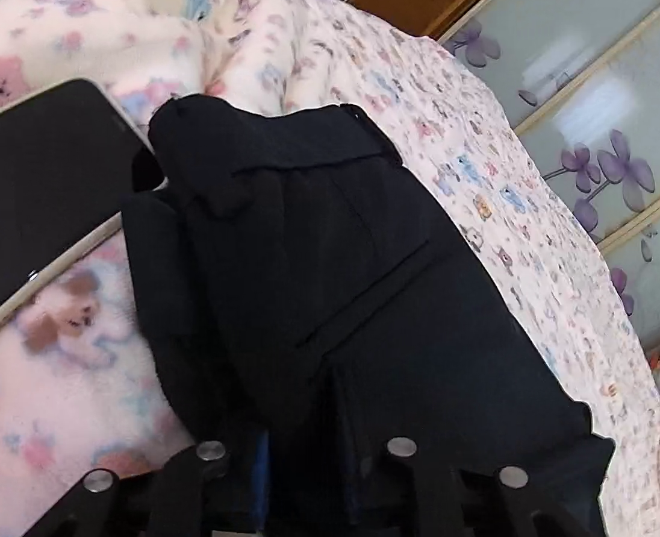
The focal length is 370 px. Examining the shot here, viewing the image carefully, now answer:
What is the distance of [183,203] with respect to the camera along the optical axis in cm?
10.5

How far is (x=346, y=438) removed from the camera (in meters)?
0.081

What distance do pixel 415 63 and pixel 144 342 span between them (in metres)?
0.621

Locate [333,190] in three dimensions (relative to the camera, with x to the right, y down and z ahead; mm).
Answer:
(2, -34, 158)

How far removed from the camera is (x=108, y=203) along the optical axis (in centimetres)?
10.5

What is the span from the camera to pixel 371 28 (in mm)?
472

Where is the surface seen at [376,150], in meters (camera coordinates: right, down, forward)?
(0.028, -0.068, 0.207)

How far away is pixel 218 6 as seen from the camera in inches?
8.64

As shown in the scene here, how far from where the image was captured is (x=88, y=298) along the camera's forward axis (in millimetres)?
88

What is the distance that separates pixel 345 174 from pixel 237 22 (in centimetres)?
17.1

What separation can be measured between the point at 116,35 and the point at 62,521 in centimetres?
17.8

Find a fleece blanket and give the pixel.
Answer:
(2,14)

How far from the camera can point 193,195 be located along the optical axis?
0.105 m

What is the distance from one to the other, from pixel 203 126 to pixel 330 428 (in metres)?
0.107

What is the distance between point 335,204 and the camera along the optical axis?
0.504 feet

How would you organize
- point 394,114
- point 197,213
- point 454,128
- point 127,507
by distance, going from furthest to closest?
point 454,128
point 394,114
point 197,213
point 127,507

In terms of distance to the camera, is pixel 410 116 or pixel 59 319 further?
pixel 410 116

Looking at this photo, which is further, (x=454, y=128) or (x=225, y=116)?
(x=454, y=128)
